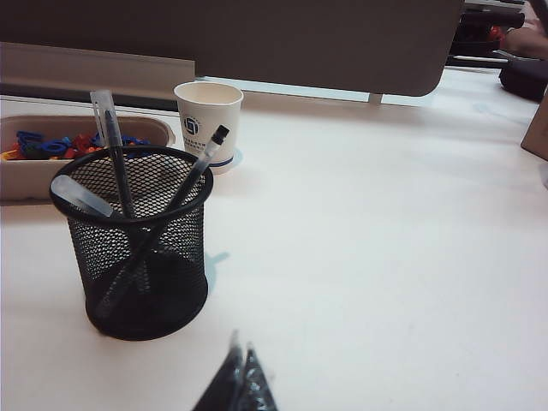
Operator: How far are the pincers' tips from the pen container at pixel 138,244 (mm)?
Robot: roughly 135 millimeters
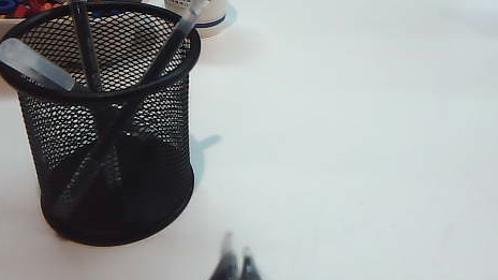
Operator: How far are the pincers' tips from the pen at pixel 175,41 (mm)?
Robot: roughly 161 millimeters
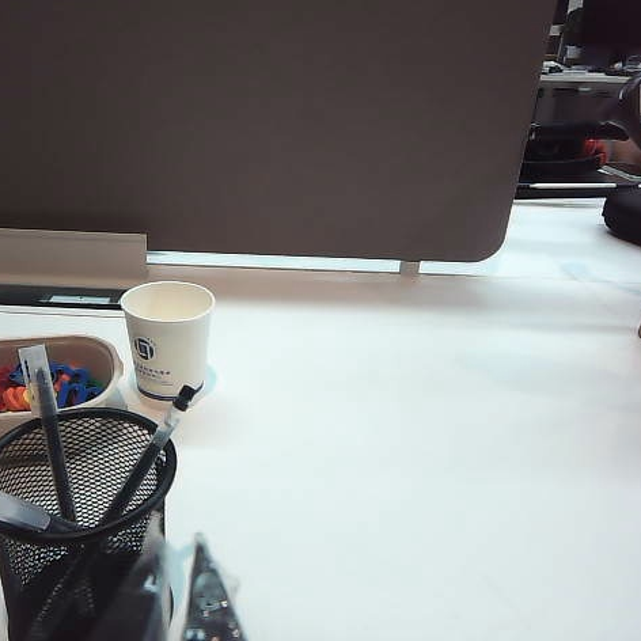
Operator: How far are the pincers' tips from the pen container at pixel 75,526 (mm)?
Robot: roughly 193 millimeters
